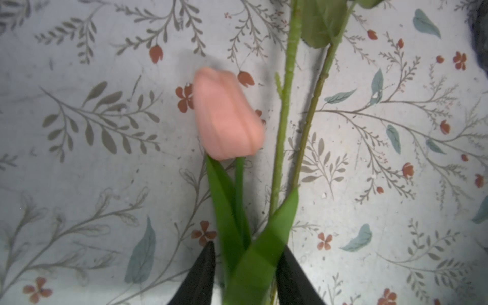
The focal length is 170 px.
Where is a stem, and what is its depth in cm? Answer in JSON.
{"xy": [331, 52], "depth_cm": 12.4}
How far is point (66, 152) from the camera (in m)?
0.09
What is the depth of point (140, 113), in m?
0.10
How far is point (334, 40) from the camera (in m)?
0.12
